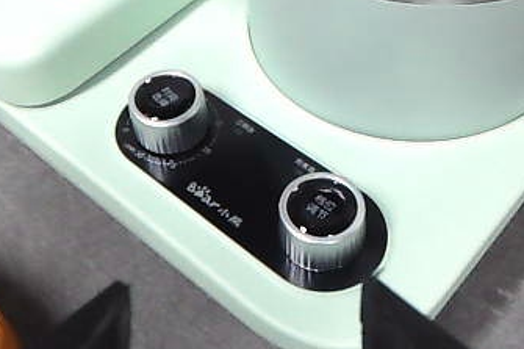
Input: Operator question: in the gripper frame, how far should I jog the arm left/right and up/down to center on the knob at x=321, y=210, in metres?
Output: right 0.029 metres / down 0.051 metres
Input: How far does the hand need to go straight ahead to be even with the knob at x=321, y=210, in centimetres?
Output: 13.4 centimetres
